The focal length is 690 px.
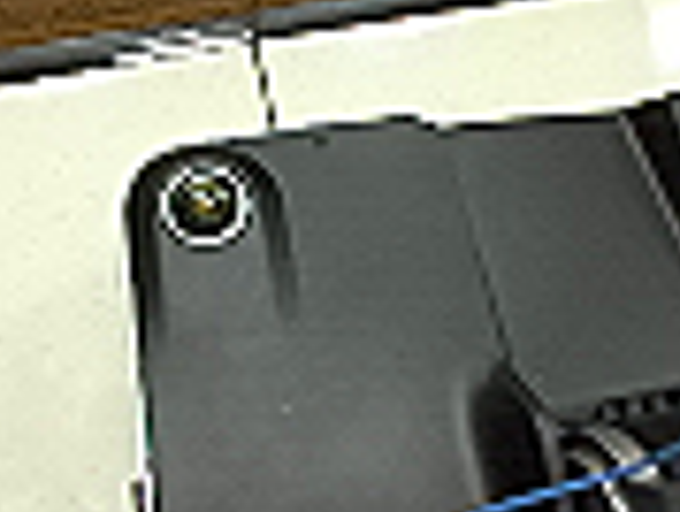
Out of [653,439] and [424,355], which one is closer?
[653,439]

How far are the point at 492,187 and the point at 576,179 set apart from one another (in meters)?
0.071

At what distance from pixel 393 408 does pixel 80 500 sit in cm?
39.4

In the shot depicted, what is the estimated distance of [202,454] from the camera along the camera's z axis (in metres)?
0.408

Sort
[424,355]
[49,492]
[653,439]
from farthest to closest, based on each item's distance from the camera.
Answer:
[49,492] → [424,355] → [653,439]

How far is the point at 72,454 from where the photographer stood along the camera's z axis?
2.228 feet

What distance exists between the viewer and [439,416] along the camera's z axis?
16.37 inches

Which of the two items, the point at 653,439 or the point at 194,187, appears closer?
the point at 653,439

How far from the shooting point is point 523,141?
54.1 centimetres

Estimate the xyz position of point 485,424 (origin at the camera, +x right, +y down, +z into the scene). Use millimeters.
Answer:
(89, 103, 413)

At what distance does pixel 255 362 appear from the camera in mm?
427

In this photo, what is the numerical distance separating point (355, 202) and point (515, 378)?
0.156m

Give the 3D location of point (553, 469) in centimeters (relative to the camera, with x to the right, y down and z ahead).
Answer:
(11.7, 11.7, 36.7)

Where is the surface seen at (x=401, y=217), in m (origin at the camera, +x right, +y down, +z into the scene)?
(0.042, -0.026, 0.465)

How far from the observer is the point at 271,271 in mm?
446

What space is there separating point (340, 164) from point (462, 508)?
0.235 metres

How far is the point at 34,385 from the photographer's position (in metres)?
0.691

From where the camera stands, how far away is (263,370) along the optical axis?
42.5 cm

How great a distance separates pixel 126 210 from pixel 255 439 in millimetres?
164

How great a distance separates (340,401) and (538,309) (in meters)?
0.159

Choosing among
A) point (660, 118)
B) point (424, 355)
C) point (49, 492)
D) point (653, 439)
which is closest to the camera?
point (653, 439)

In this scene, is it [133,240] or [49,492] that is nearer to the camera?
[133,240]

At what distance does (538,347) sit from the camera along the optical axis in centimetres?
46.5
